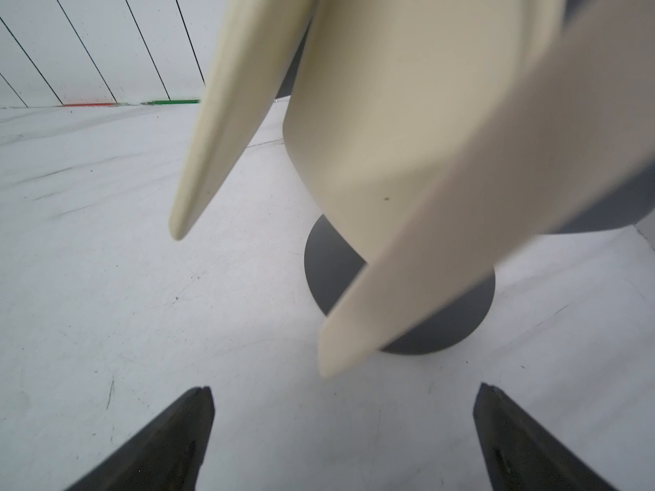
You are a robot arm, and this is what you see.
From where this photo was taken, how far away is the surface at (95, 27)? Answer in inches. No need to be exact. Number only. 14
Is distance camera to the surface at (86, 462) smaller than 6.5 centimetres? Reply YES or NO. NO
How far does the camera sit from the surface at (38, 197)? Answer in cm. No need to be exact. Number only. 27
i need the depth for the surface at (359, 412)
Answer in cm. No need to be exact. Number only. 15
